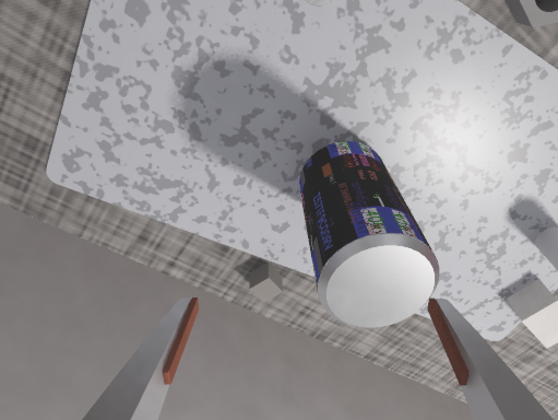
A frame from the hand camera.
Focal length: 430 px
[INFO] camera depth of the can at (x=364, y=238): 21.0 centimeters
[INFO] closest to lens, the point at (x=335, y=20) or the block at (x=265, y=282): The point at (x=335, y=20)
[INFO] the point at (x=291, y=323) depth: 41.1 centimeters
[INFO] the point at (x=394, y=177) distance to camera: 32.8 centimeters
